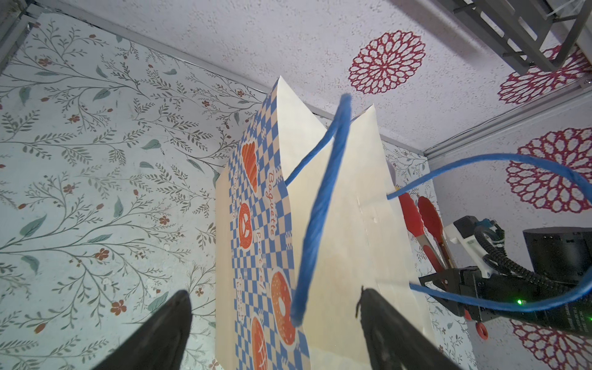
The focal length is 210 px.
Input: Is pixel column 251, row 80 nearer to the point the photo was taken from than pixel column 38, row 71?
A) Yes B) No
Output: B)
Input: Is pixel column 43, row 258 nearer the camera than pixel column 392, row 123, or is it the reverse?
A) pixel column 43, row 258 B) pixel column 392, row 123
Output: A)
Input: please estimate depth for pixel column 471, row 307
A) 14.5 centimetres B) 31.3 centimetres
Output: B)
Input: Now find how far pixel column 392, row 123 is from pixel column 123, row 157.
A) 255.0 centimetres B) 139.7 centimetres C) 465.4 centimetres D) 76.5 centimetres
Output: D)
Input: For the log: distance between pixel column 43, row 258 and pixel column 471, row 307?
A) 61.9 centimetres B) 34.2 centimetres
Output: A)
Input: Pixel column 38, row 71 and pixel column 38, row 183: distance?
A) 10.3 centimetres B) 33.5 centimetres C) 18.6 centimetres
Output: C)
